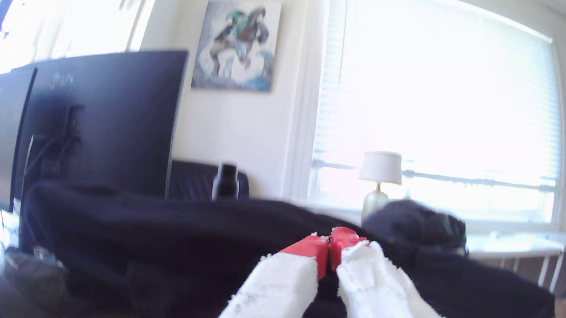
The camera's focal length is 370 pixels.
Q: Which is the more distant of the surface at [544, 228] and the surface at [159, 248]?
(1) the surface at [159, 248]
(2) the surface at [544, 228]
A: 2
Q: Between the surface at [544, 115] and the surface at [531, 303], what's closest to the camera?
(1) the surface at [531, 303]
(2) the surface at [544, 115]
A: 1
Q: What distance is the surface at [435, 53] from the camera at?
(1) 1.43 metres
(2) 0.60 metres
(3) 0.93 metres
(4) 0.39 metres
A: 1
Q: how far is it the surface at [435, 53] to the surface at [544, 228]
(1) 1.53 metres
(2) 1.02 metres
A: 2
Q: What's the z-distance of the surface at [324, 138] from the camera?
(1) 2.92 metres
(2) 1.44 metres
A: 2
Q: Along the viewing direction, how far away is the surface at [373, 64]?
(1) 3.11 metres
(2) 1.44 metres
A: 2
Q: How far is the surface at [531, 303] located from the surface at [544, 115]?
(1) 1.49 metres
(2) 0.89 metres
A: 1
